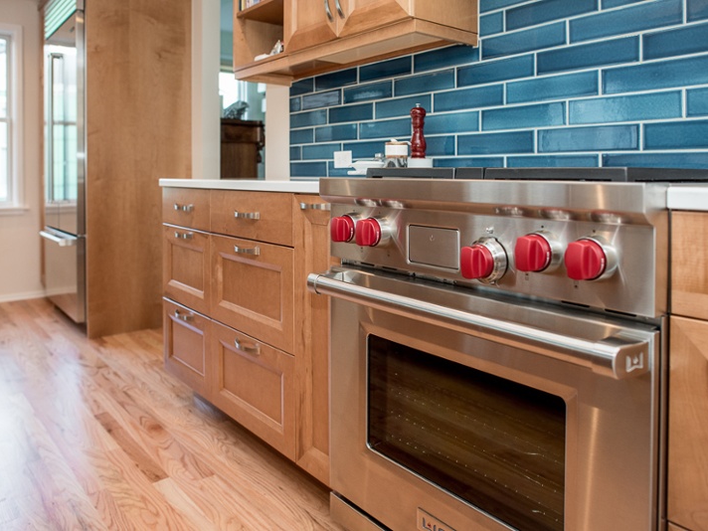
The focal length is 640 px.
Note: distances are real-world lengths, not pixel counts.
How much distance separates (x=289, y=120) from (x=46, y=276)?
260cm

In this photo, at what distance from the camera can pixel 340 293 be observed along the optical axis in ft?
4.64

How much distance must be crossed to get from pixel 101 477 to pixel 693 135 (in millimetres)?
1843

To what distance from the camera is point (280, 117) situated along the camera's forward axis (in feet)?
9.00

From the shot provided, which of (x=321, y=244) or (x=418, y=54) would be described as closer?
(x=321, y=244)

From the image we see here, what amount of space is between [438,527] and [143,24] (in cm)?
332

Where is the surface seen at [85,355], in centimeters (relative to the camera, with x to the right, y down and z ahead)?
(-138, 46, 326)

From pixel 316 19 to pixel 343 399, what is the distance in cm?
120

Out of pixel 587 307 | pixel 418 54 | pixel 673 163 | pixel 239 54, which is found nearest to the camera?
pixel 587 307

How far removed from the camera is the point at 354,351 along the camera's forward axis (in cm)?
146

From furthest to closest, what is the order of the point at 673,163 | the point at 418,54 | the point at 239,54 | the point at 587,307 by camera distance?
the point at 239,54 → the point at 418,54 → the point at 673,163 → the point at 587,307

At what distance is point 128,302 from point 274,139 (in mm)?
1556

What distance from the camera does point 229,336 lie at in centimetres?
210

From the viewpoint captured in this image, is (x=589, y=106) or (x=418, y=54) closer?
(x=589, y=106)

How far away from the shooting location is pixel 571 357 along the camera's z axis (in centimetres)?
95

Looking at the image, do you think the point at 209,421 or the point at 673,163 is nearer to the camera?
the point at 673,163

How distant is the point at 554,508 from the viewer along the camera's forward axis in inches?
41.7

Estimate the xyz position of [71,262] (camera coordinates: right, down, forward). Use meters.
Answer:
(-1.67, -0.02, 3.75)

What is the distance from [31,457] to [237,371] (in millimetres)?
723

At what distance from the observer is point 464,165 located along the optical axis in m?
1.90

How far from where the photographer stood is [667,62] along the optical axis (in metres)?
1.43

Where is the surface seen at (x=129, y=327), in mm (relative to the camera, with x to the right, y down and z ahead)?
(-1318, 365, 3742)

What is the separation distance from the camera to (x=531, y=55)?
1708 mm
